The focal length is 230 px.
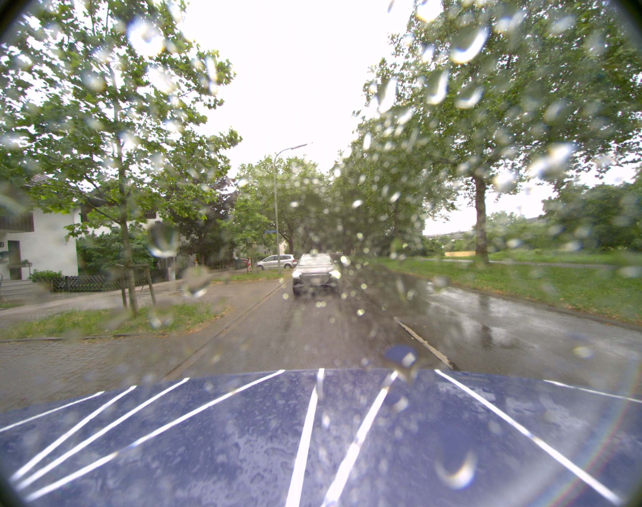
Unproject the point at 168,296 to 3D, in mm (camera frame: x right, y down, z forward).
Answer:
(-6949, 1831, 10209)

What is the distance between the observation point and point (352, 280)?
13.3m

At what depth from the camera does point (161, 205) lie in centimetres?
737

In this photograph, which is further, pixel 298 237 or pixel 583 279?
pixel 298 237

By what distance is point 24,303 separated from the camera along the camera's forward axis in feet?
31.2

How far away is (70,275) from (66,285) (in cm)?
415

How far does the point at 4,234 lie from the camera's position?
36.6 feet

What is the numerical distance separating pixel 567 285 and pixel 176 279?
21.6m

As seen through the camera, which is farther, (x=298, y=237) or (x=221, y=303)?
(x=298, y=237)

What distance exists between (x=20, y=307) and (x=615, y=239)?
4104 cm

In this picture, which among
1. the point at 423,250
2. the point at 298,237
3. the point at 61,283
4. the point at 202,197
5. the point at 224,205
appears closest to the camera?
the point at 202,197

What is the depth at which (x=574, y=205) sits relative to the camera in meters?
23.3

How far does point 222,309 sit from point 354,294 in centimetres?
486

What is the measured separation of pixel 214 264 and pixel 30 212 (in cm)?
2058

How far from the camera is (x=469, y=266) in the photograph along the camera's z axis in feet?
45.6

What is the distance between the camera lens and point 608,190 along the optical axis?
1988cm

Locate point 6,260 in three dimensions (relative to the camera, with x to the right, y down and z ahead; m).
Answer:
(-16.33, 0.22, 11.66)

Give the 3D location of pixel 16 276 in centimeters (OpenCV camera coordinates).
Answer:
(-1646, 110, 1212)

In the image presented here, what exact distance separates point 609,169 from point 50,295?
2544 centimetres

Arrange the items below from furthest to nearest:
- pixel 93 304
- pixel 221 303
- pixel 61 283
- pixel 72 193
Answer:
pixel 61 283 > pixel 93 304 > pixel 221 303 > pixel 72 193

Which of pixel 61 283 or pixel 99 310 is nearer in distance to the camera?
pixel 99 310

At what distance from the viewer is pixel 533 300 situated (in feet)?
20.3

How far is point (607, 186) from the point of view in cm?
2166
